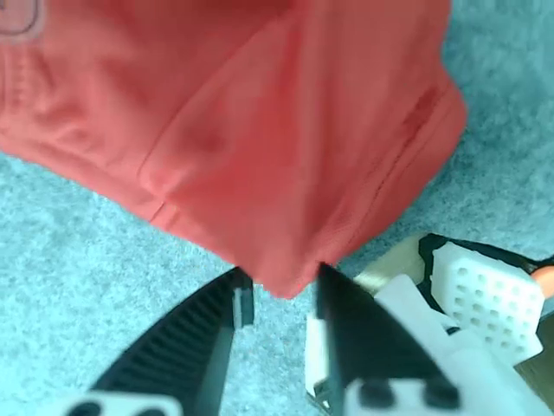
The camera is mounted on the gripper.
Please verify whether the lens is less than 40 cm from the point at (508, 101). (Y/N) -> Y
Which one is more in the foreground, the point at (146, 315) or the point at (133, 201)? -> the point at (133, 201)
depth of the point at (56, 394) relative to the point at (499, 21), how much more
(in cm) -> 6.8 cm
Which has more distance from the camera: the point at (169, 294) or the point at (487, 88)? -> the point at (169, 294)
